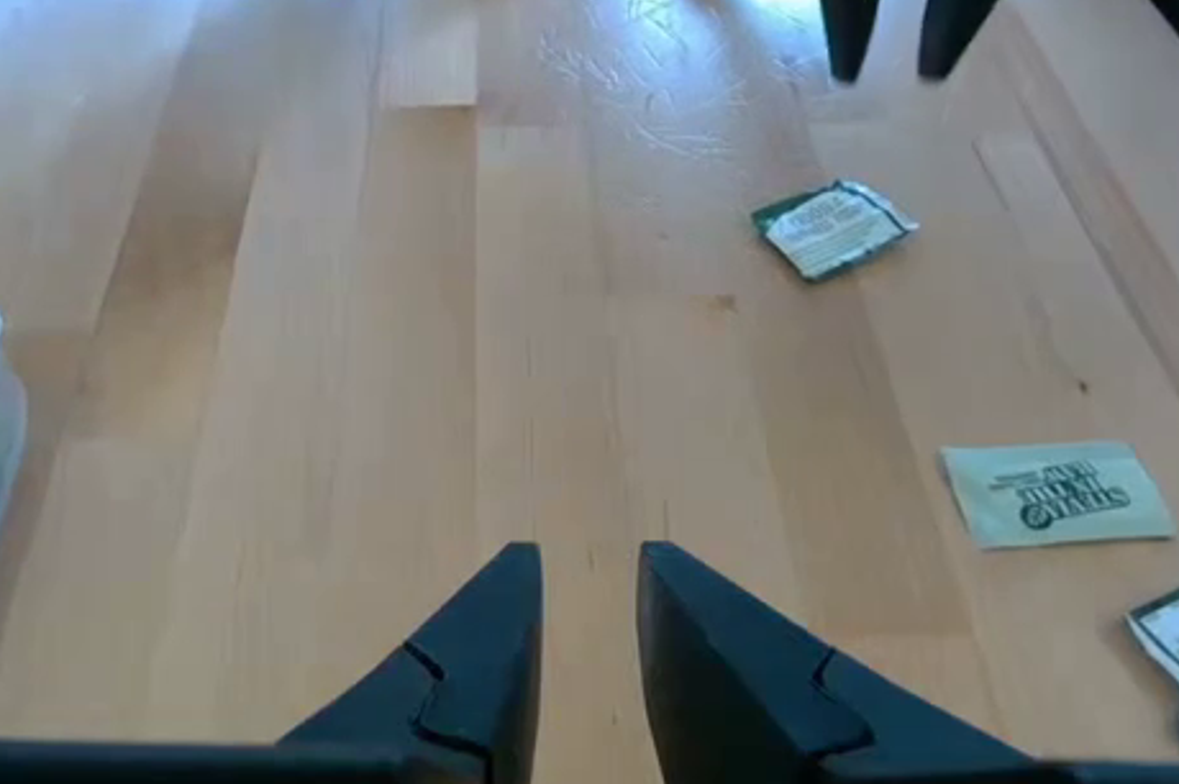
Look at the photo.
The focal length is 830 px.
* **the pale green sachet seen at [1047, 493] span:** 6.1 centimetres.
* **the pale green sachet seen at [1047, 493] depth estimate:** 25.5 centimetres.
